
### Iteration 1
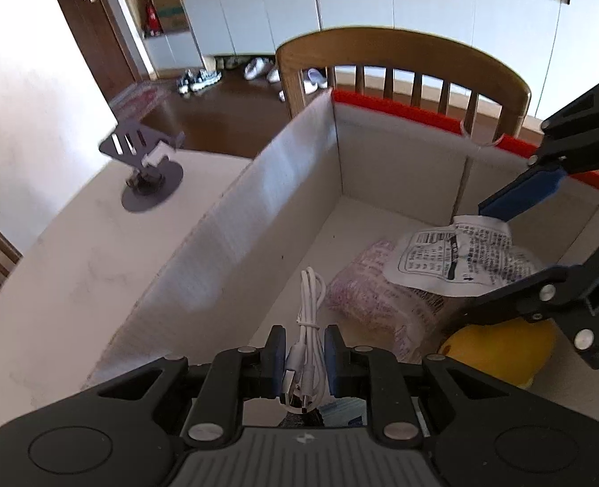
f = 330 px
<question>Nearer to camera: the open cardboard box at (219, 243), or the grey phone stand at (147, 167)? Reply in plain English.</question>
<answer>Between the open cardboard box at (219, 243) and the grey phone stand at (147, 167), the one more in the foreground is the open cardboard box.</answer>
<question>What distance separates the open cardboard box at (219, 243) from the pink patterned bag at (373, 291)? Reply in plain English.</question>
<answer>The segment joining the open cardboard box at (219, 243) and the pink patterned bag at (373, 291) has a length of 92 millimeters.</answer>
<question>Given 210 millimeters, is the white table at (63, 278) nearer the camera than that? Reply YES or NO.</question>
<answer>NO</answer>
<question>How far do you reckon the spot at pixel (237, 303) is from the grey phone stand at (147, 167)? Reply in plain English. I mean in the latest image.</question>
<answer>Straight-line distance, the spot at pixel (237, 303) to the grey phone stand at (147, 167): 190 millimeters.</answer>
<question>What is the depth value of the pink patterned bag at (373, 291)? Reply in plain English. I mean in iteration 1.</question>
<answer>The distance between the lens and the pink patterned bag at (373, 291) is 190 millimeters.</answer>

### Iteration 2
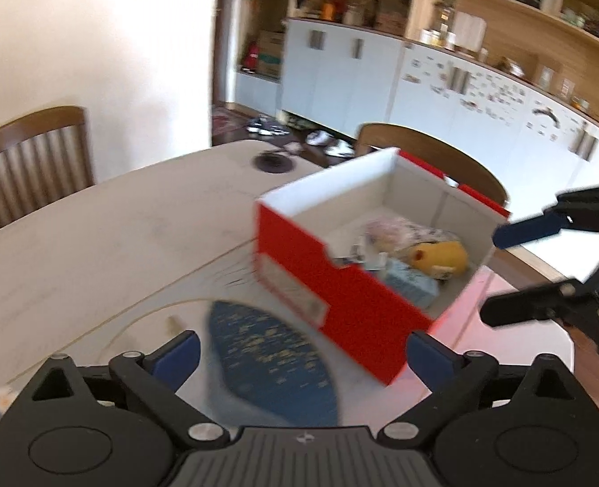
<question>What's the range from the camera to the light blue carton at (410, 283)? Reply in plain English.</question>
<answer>The depth of the light blue carton at (410, 283) is 366 millimeters.</answer>
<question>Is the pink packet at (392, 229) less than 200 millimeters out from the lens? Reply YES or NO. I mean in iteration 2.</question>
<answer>NO</answer>
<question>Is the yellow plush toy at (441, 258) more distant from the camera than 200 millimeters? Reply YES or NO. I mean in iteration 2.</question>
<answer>YES</answer>
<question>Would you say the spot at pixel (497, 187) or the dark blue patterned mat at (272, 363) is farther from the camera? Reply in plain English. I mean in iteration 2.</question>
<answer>Between the dark blue patterned mat at (272, 363) and the spot at pixel (497, 187), the one that lies farther from the camera is the spot at pixel (497, 187).</answer>
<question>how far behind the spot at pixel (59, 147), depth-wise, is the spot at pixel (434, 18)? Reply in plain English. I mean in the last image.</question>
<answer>Seen from the camera, the spot at pixel (434, 18) lies further off than the spot at pixel (59, 147) by about 827 millimeters.</answer>
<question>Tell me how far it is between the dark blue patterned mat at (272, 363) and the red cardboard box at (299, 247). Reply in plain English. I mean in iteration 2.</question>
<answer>A straight line from the dark blue patterned mat at (272, 363) to the red cardboard box at (299, 247) would be 117 millimeters long.</answer>
